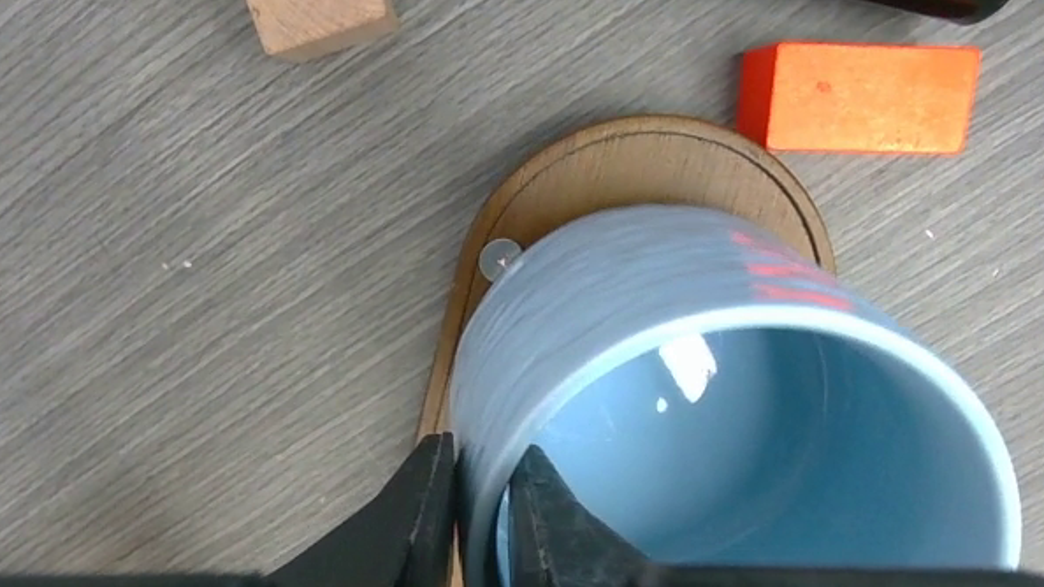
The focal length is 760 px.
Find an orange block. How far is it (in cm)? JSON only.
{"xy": [844, 99], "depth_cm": 18.4}
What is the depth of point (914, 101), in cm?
18.4
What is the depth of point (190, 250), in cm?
21.8
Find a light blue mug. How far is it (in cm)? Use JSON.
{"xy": [751, 424], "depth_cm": 18.9}
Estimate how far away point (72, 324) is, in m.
0.224
